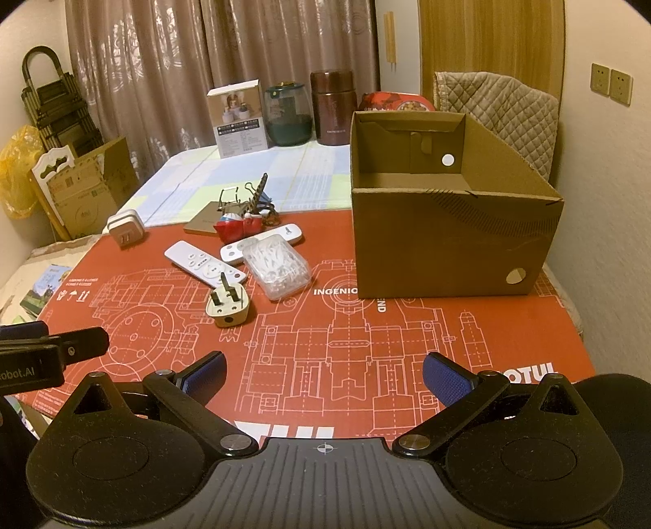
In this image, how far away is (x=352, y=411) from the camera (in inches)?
9.36

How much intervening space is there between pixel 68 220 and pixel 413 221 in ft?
5.166

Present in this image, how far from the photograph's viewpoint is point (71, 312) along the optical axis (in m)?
0.357

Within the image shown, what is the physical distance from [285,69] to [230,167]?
1.042 m

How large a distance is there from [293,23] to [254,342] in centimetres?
158.4

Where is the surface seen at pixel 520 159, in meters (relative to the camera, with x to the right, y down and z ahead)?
(0.239, -0.149, 0.293)

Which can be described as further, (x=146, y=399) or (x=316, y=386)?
(x=316, y=386)

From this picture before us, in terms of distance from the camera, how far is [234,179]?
2.012ft

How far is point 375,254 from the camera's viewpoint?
28.8 centimetres

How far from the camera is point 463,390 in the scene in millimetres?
93

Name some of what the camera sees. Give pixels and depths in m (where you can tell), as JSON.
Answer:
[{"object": "long white remote", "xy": [204, 265], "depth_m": 0.382}, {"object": "red toy", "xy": [236, 230], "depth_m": 0.416}, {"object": "white charger", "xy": [124, 230], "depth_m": 0.452}, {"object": "shorter white remote", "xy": [288, 233]}, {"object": "beige three-pin plug", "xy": [226, 305], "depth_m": 0.316}]

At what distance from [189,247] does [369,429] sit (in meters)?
0.342

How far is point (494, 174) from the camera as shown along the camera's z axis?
38.2 centimetres

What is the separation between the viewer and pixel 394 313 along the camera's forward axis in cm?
31.2

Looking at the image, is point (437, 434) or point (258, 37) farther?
point (258, 37)

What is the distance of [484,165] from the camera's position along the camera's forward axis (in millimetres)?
416

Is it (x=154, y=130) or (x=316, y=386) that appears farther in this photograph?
(x=154, y=130)

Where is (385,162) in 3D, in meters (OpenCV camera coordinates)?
(0.117, -0.230, 0.551)
